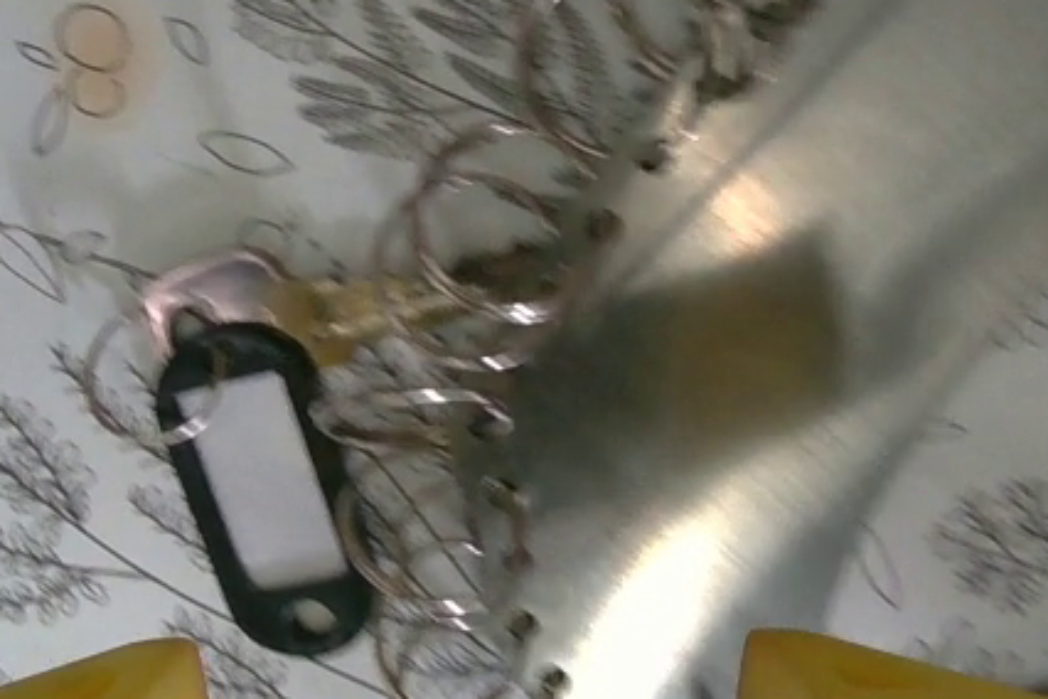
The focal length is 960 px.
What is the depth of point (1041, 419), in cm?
11.8
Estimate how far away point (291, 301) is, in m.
0.122
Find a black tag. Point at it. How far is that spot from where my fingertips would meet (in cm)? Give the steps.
Where the fingertips would meet: pixel (474, 683), depth ≈ 9.3 cm
Black tag: pixel (254, 367), depth ≈ 12.2 cm
Forward = object depth − fingertip depth = 12.2 − 9.3 = 2.9 cm
Right of the fingertips ≈ -2.8 cm
Down from the fingertips ≈ -2.9 cm
Total distance = √(forward² + right² + down²) = √(2.9² + (-2.8)² + (-2.9)²) = 5.0 cm
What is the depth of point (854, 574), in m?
0.125
